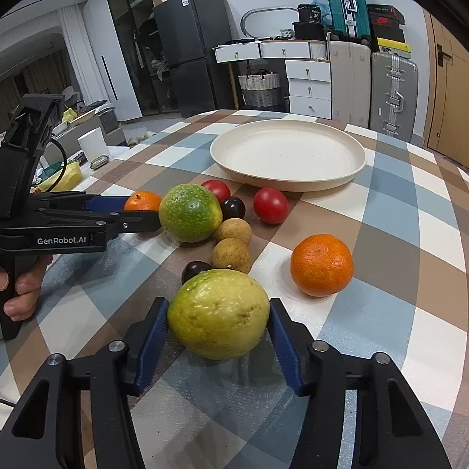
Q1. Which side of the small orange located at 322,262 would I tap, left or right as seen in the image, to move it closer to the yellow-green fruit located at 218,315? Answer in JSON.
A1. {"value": "right"}

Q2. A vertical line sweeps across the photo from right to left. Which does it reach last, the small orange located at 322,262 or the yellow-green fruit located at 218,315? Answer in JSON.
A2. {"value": "the yellow-green fruit"}

